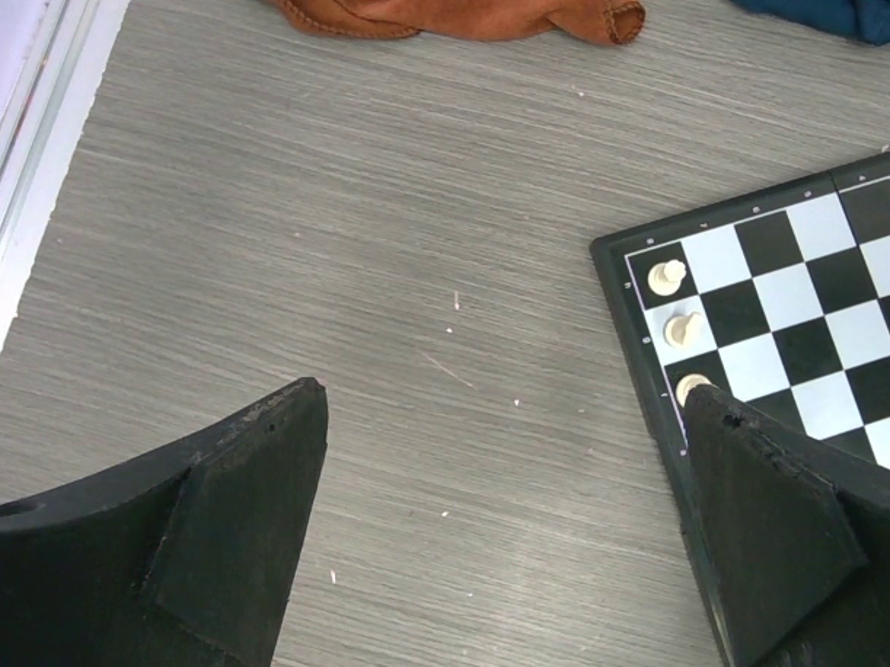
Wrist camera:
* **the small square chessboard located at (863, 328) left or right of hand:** right
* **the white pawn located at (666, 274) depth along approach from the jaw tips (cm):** 14
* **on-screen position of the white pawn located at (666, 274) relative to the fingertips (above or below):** above
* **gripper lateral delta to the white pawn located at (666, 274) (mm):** 81 right
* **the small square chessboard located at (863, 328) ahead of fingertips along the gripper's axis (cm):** 14
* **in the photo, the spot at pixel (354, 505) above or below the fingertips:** below
